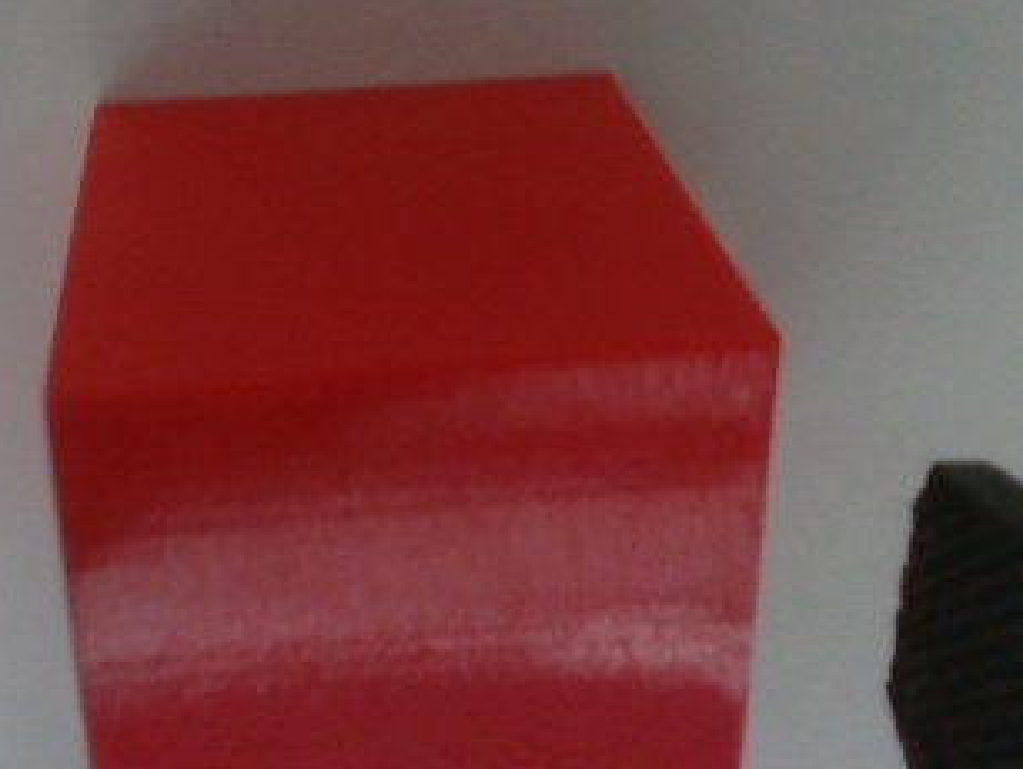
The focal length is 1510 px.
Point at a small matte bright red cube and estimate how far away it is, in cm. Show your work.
Position in the image: (406, 419)
Edge pixels: (48, 421), (773, 421)
Apparent span = 773 - 48 = 725 px
Actual span ~ 4.8 cm
Depth = focal length * actual span / apparent span = 1510 * 4.8 / 725 = 10.0 cm
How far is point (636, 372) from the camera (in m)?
0.099
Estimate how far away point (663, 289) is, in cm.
10.6
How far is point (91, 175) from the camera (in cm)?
12.5
